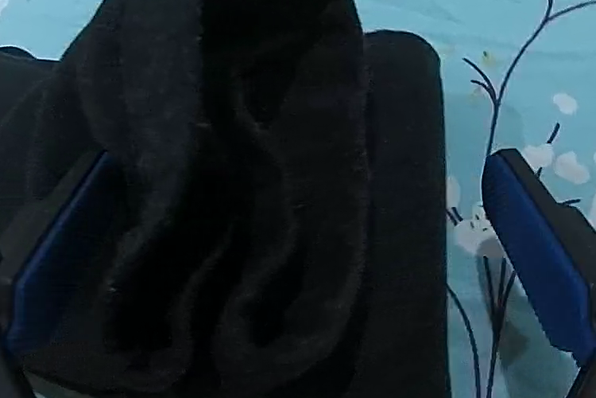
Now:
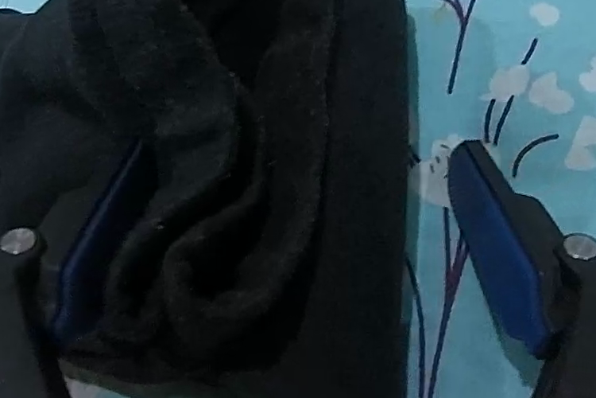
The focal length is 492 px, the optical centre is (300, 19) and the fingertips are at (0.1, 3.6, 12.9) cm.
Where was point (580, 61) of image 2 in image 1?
[594, 142]
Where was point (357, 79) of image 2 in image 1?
[401, 142]
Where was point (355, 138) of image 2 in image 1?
[400, 195]
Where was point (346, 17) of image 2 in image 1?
[386, 84]
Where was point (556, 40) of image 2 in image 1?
[575, 125]
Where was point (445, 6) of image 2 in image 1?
[480, 89]
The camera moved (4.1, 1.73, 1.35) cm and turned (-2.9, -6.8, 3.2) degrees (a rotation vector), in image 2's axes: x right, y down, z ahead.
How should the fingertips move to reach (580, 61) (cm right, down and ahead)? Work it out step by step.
In image 1: (594, 142)
Lens distortion: too large to triangulate
Estimated depth ≈ 11.2 cm
Right of the camera ≈ 7.2 cm
Down from the camera ≈ 1.1 cm
Offset = (right, down, depth) - fingertips = (7.2, 1.1, 11.2) - (0.1, 3.6, 12.9) = (7.1, -2.5, -1.7) cm
Between the fingers? no
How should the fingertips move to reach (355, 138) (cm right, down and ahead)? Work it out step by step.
In image 1: (400, 195)
Lens distortion: too large to triangulate
Estimated depth ≈ 11.5 cm
Right of the camera = (x - centre x) × depth / focal length = (355 - 300) × 11.5 / 492 = 1.3 cm
Down from the camera = (y - centre y) × depth / focal length = (138 - 19) × 11.5 / 492 = 2.8 cm
Offset = (right, down, depth) - fingertips = (1.3, 2.8, 11.5) - (0.1, 3.6, 12.9) = (1.2, -0.8, -1.4) cm
Between the fingers? maybe
